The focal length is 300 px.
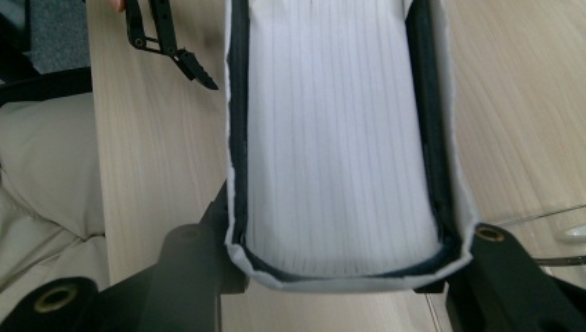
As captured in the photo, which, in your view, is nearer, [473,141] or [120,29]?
[473,141]

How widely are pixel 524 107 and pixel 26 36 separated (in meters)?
1.409

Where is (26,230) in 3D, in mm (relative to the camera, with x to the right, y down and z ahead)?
(-284, 68, 320)

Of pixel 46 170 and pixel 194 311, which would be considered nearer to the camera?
pixel 194 311

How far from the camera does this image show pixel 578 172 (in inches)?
10.29

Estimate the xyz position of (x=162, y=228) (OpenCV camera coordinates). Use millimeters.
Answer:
(-111, 54, 257)

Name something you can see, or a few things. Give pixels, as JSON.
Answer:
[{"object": "page block", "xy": [339, 139]}]

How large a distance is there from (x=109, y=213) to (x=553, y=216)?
38.2cm

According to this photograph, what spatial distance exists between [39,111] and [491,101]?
0.496m

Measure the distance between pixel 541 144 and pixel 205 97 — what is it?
0.312 metres

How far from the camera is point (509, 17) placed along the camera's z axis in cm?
30.2

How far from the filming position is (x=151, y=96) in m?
0.288

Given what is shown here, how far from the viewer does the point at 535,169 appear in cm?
26.3

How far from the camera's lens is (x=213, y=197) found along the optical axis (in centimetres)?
26.4

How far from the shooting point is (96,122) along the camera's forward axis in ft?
0.924

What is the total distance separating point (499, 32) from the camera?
29.8cm

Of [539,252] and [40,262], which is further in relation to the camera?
[40,262]

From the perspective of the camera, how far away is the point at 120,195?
10.41 inches
